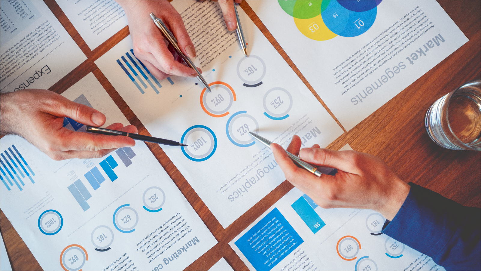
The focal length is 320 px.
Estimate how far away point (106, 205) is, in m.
0.445
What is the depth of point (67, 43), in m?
0.459
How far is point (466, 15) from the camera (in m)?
0.460
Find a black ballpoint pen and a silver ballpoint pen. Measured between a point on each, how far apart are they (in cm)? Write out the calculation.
Black ballpoint pen: at (133, 136), depth: about 40.4 cm
Silver ballpoint pen: at (176, 47), depth: about 42.2 cm
Offset across the image: about 12.9 cm
Depth offset = 42.2 - 40.4 = 1.8 cm
Total distance = sqrt(offset across the image^2 + depth offset^2) = sqrt(12.9^2 + 1.8^2) = 13.0 cm
